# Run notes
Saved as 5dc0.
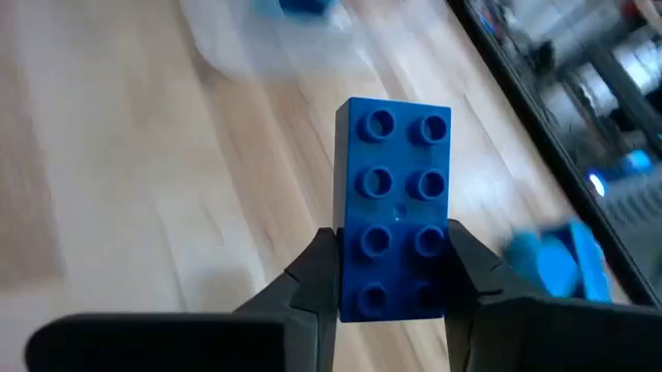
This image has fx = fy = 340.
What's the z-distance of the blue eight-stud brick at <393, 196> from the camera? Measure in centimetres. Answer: ~9.4cm.
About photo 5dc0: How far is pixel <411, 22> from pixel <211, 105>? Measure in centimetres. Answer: ~31.7cm.
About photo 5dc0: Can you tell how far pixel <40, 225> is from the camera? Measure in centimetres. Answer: ~15.0cm.
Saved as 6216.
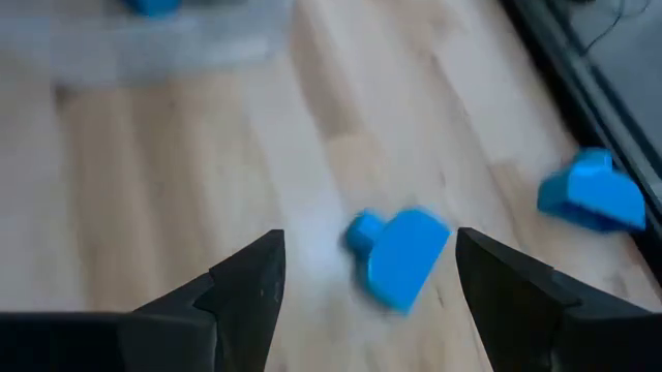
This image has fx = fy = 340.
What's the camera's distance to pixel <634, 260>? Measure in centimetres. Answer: ~27.4cm.
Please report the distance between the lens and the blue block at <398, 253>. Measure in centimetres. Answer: ~21.4cm.
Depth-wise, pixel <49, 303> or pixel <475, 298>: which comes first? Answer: Pixel <475, 298>.
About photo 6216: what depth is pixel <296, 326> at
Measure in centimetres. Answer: ~21.8cm.
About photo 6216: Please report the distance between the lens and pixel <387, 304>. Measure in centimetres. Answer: ~21.5cm.
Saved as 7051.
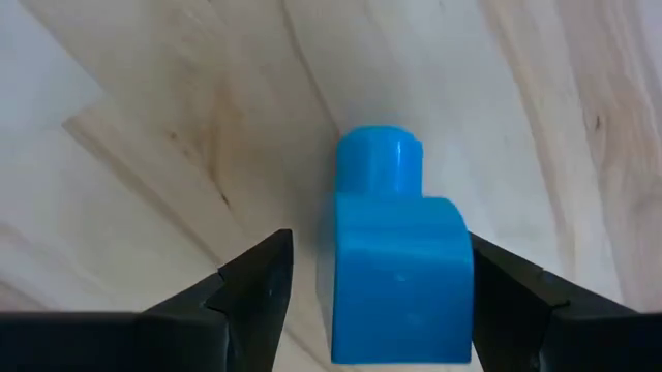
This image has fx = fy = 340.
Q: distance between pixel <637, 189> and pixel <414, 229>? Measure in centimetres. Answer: ~12.0cm.
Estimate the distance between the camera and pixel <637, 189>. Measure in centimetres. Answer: ~13.7cm.
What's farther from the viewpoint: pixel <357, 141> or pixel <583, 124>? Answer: Pixel <583, 124>.
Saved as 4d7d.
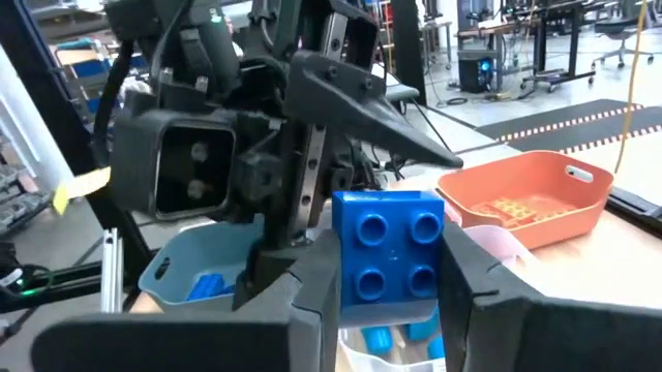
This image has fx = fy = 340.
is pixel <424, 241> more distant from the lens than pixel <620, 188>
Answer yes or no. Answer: No.
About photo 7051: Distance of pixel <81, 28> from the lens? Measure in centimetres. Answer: ~9.4cm.
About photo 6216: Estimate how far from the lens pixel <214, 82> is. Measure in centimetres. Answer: ~25.6cm.
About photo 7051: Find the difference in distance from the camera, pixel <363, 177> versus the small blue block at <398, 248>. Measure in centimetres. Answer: ~2.0cm.
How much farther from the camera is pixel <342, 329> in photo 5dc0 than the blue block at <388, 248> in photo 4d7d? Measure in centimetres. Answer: 10.6cm.
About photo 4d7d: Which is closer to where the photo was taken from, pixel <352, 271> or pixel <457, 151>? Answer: Pixel <352, 271>.
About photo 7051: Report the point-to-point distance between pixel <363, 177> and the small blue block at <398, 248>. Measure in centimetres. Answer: ~2.7cm.
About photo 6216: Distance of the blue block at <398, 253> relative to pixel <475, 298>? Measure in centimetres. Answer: ~12.3cm.
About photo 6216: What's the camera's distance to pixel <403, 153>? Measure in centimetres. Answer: ~26.6cm.
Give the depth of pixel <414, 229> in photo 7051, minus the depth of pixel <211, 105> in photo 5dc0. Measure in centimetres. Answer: -14.3cm.
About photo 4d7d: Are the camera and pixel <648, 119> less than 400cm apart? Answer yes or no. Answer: Yes.
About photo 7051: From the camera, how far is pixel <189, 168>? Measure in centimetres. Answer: ~11.8cm.
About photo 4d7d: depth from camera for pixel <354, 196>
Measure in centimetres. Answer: ~10.1cm.
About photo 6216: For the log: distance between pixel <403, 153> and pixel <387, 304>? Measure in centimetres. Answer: ~11.6cm.
